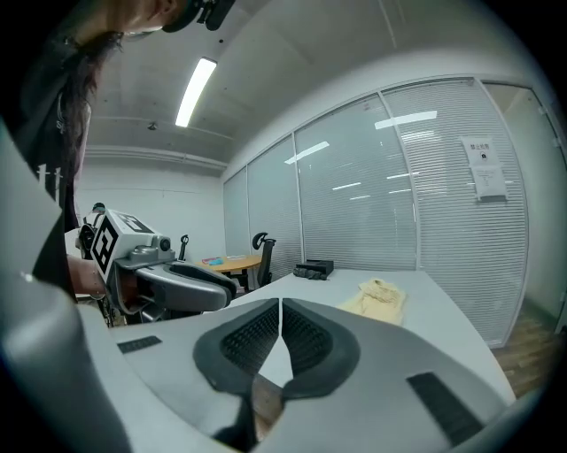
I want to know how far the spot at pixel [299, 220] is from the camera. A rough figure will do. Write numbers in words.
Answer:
one hundred forty-five centimetres
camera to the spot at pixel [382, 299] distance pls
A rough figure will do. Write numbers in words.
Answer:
forty-four centimetres
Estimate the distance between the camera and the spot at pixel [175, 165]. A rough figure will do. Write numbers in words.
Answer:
two hundred nineteen centimetres
